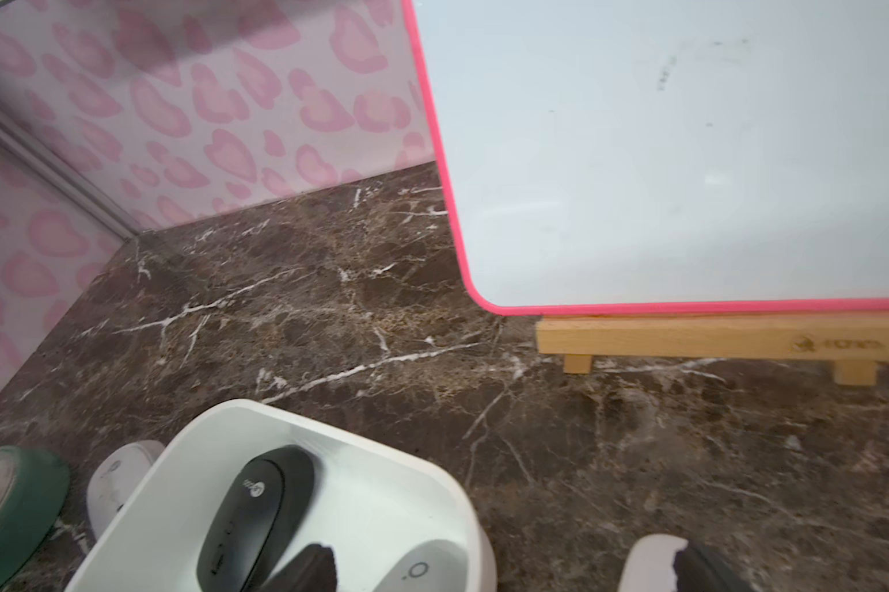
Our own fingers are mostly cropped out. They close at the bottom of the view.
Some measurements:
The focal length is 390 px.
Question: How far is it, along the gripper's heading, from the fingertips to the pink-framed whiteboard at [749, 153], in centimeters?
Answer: 13.3 cm

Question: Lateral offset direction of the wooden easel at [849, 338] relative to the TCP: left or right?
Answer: right

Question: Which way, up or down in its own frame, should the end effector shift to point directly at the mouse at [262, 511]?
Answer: down

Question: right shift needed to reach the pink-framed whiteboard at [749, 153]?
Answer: yes

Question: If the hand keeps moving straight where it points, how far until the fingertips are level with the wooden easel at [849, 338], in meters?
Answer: 0.104 m

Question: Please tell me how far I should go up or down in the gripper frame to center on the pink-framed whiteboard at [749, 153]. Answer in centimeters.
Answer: 8.2 cm up

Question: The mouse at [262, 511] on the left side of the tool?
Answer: yes

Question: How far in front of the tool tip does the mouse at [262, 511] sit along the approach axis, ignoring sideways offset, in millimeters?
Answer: 123 mm

